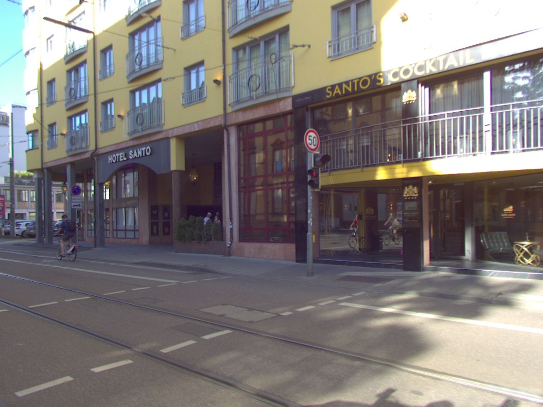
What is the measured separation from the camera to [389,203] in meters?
22.2

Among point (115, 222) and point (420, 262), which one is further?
point (115, 222)

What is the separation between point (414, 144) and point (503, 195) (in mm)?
13140

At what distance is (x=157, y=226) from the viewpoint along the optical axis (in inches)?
943

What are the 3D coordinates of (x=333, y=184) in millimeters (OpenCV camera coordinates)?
(1973, -568, 13046)

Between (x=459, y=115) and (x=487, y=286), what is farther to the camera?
(x=459, y=115)

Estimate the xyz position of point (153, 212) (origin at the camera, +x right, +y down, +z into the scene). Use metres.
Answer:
(-7.07, 0.54, 23.69)

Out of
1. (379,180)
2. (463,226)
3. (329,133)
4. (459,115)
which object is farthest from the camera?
(463,226)

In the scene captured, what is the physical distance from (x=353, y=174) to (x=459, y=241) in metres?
8.17

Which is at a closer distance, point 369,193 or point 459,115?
point 459,115

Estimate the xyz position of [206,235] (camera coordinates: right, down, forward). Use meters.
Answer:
(-2.62, 1.24, 16.03)

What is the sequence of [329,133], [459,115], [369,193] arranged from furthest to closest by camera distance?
[369,193], [329,133], [459,115]

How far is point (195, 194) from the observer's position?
2638 centimetres

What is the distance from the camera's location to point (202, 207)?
96.4 feet

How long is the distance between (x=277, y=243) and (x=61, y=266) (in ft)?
25.3

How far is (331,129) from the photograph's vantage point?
504 inches

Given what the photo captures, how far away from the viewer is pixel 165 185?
80.4 feet

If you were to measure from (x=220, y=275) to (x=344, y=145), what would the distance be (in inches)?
211

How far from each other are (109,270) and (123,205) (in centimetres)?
1365

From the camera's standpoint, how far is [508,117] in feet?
32.1

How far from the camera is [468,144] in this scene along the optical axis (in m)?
10.2

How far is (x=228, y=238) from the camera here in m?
17.9

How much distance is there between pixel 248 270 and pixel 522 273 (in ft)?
22.6
